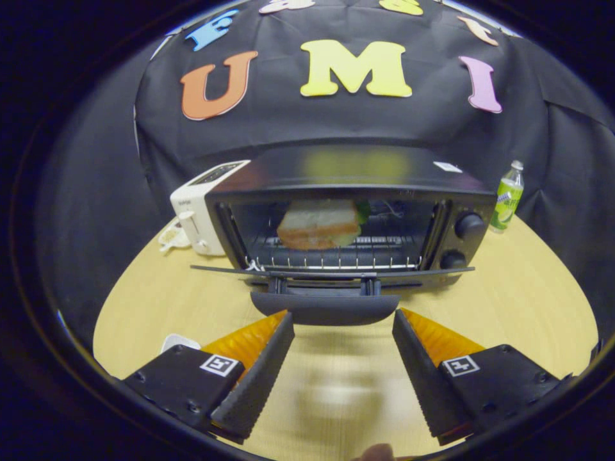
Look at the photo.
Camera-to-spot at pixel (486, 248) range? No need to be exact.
29 centimeters
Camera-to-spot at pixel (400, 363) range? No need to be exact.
17 centimeters
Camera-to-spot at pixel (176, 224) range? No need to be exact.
48 centimeters
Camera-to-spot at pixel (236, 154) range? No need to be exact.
60 centimeters
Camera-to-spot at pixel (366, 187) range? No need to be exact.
18 centimeters
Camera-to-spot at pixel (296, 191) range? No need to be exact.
19 centimeters
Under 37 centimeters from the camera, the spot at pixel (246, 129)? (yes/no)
no
